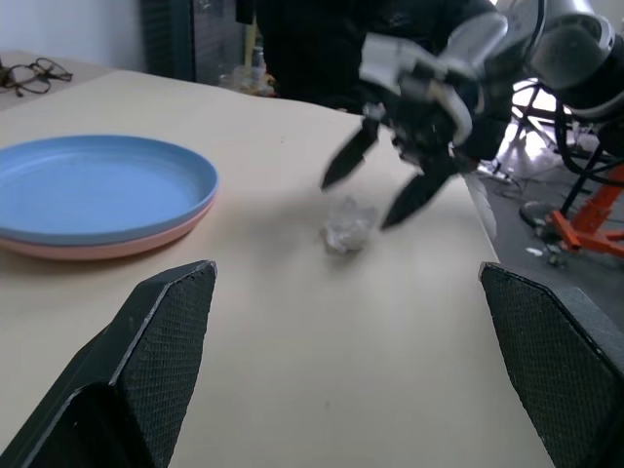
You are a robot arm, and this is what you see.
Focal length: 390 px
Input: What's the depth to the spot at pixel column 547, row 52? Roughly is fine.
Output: It's 30 centimeters away.
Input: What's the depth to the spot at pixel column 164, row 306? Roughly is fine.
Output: It's 7 centimeters away.
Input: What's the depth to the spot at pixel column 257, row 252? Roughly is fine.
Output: It's 32 centimeters away.
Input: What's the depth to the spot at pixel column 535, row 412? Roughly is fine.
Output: It's 8 centimeters away.
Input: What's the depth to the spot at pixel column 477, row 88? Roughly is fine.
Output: It's 29 centimeters away.
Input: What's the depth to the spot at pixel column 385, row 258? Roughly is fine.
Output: It's 34 centimeters away.
